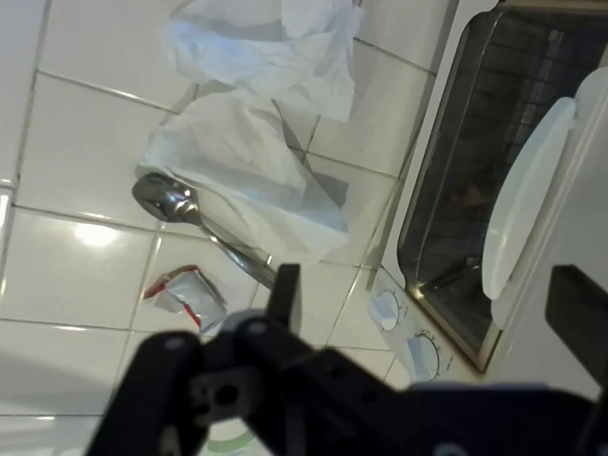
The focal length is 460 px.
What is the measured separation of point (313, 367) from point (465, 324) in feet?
1.133

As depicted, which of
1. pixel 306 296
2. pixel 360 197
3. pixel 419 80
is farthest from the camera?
pixel 306 296

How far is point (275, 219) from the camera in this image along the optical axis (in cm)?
43.9

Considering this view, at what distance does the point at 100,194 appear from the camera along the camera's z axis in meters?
0.413

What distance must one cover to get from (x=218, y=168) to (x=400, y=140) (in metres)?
0.189

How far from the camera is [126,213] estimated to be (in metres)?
0.426

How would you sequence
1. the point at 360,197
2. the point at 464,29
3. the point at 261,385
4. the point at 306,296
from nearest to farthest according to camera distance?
the point at 261,385 → the point at 464,29 → the point at 360,197 → the point at 306,296

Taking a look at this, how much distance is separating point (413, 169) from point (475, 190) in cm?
6.4

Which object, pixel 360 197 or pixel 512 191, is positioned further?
pixel 360 197

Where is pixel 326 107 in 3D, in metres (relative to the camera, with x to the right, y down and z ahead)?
(0.021, -0.108, 0.417)

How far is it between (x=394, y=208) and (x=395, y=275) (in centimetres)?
7.8

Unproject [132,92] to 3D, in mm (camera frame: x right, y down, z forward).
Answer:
(-137, -109, 386)

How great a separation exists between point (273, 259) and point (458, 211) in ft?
0.637

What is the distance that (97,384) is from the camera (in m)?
0.493

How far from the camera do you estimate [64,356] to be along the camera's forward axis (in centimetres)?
46.9

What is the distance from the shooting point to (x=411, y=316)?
0.450m

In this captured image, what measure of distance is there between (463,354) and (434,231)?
0.129m

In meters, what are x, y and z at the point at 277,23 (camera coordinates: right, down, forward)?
(-0.021, -0.169, 0.386)

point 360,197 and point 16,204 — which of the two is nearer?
point 16,204

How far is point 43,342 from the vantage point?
0.456m

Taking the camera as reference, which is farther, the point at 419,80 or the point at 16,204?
the point at 419,80

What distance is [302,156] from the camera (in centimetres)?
45.1

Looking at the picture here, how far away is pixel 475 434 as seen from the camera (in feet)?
0.261
